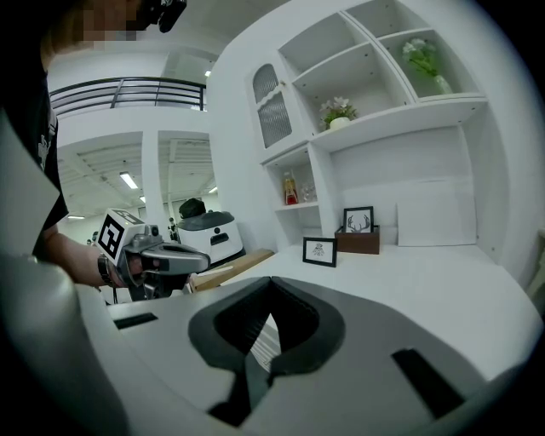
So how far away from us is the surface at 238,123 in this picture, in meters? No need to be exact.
1.16 meters
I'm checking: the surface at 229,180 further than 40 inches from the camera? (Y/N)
Y
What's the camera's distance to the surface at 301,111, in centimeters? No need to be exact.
46 centimeters
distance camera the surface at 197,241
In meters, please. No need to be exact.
0.93 meters
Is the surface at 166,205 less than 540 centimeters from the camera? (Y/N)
Y
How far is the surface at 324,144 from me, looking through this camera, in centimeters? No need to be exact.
51 centimeters
